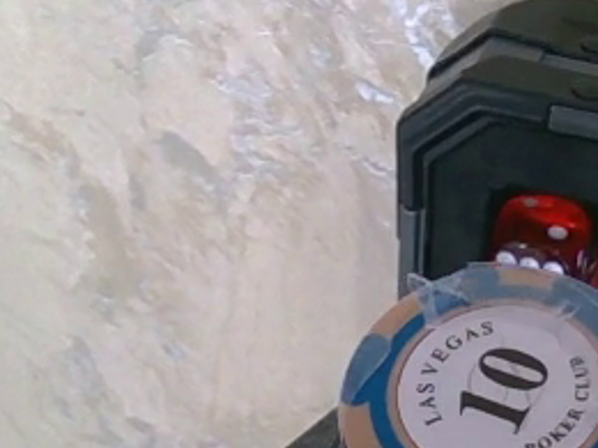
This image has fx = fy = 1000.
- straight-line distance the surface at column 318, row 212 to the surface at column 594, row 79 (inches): 4.4
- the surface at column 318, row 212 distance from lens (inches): 10.5
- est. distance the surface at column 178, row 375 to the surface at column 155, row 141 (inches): 3.5
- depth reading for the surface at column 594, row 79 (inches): 6.5
